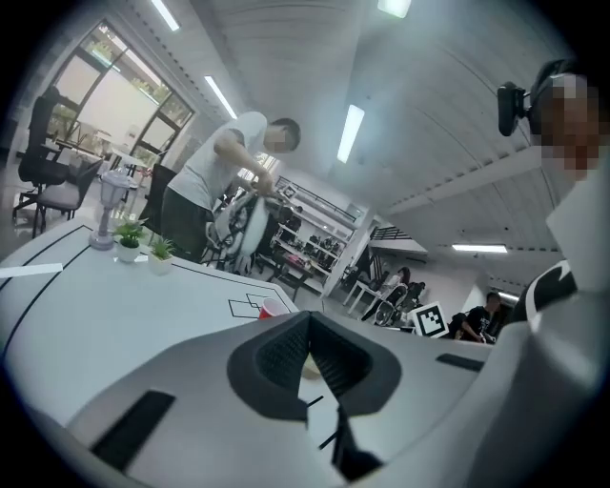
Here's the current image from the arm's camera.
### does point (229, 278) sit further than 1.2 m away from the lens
Nope

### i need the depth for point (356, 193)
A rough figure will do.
Around 3.7 m.

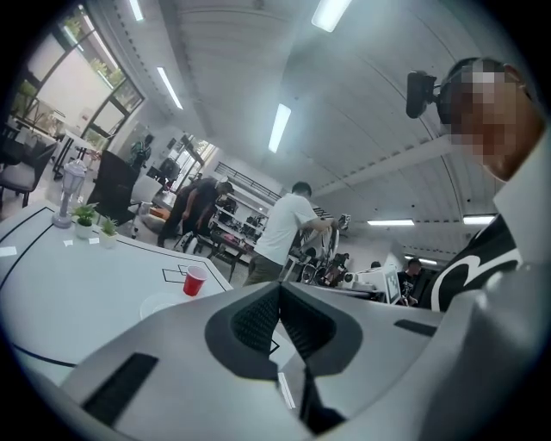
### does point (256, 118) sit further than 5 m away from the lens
Nope

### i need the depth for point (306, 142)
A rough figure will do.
Around 2.2 m.

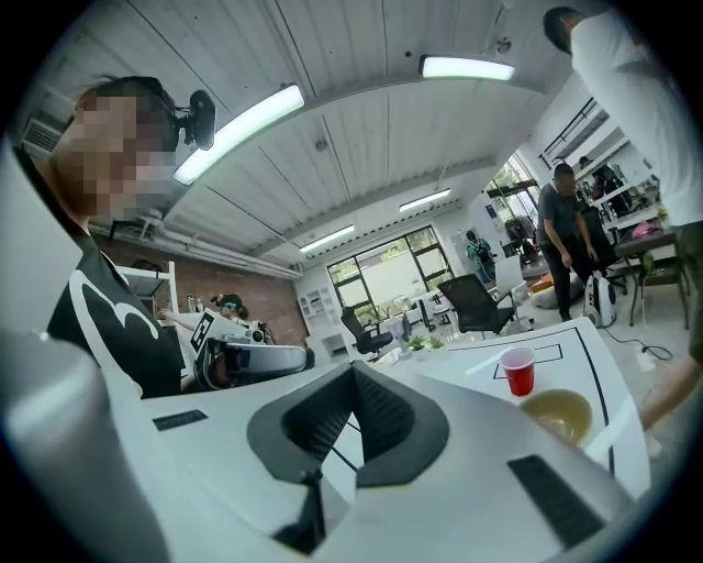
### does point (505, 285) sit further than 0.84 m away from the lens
Yep

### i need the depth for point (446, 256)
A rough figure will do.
Around 4.2 m.

